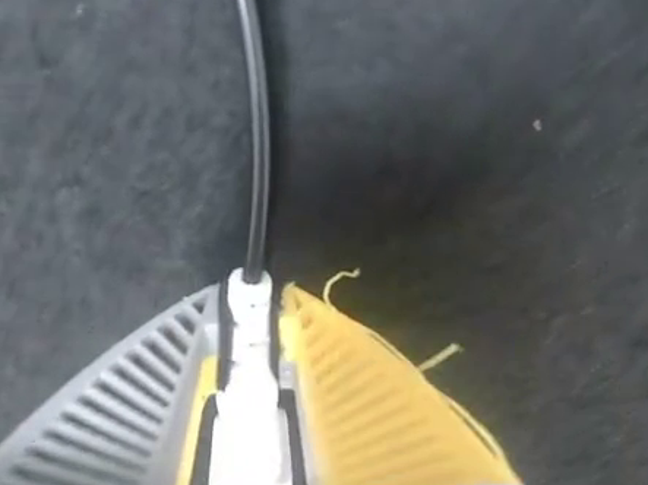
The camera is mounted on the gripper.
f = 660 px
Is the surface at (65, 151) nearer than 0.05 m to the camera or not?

No.

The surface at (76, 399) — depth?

0.095 m.

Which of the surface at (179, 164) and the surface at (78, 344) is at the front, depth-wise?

The surface at (179, 164).

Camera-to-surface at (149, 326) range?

0.109 m.

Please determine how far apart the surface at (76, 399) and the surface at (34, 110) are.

0.042 m.

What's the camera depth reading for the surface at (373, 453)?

0.092 m.

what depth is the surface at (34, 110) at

0.095 m.

